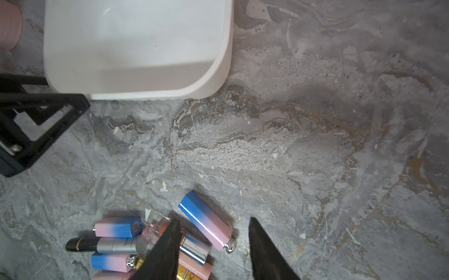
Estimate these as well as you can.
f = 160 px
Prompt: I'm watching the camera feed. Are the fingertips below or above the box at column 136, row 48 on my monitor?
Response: below

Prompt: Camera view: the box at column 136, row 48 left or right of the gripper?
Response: left

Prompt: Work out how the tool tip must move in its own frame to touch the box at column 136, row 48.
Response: left 12.2 cm, up 9.5 cm and forward 20.5 cm

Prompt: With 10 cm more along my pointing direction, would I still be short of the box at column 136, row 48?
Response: yes

